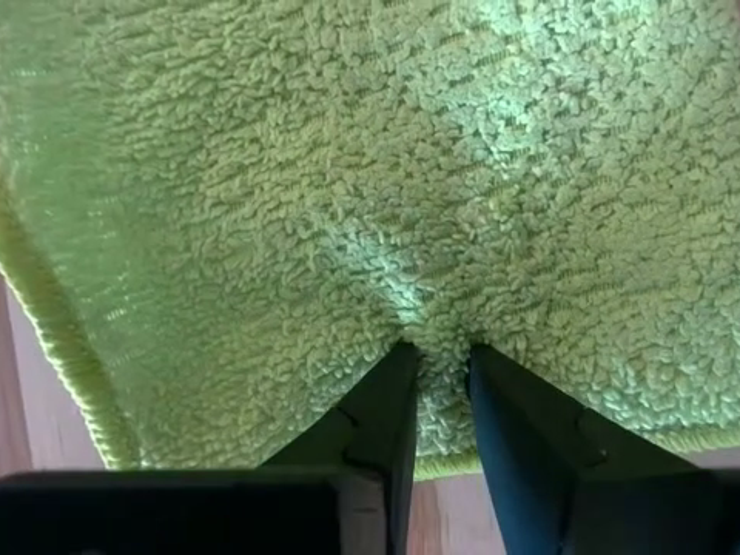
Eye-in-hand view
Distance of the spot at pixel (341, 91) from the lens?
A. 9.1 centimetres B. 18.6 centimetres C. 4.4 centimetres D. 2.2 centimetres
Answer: A
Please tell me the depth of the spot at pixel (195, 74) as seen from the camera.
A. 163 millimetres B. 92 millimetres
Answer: B
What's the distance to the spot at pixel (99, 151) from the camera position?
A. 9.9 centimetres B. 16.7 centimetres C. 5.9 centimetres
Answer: A
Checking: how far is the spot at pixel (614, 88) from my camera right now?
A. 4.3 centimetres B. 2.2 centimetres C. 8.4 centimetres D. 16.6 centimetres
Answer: C
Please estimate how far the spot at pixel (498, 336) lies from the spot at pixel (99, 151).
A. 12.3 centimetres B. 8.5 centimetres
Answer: B
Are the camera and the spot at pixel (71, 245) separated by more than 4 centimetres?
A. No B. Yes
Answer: B
